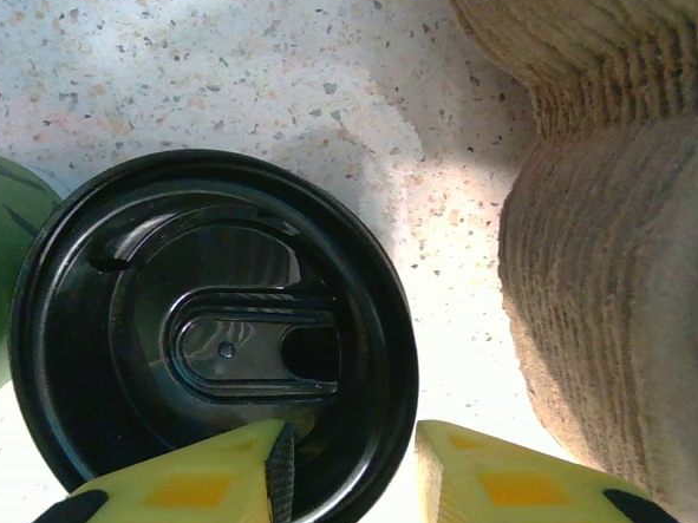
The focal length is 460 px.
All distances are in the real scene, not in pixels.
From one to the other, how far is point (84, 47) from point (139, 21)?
0.77 inches

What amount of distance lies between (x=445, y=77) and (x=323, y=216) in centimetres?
8.4

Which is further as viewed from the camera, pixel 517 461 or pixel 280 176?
pixel 280 176

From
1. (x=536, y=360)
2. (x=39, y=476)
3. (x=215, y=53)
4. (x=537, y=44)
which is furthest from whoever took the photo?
(x=39, y=476)

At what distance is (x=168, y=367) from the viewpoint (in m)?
0.119

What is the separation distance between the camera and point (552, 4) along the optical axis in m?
0.080

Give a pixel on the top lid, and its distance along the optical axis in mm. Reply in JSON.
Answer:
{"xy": [217, 347], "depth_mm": 120}

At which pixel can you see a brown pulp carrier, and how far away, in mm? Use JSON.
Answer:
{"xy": [625, 254], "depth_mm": 72}

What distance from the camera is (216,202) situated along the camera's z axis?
4.16 inches

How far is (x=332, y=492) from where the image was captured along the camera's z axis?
10.6 centimetres

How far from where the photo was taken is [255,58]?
0.487ft

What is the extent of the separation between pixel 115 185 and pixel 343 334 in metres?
0.064

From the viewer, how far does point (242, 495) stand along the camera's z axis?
0.061m

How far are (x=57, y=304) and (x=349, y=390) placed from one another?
7.1cm

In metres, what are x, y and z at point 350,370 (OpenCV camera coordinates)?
(0.000, 0.028, 0.119)

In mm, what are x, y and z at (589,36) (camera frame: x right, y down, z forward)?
(41, -38, 79)

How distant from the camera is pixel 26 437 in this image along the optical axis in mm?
168

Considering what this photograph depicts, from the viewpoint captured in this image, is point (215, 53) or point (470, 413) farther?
point (470, 413)

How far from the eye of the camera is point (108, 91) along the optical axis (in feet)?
0.484
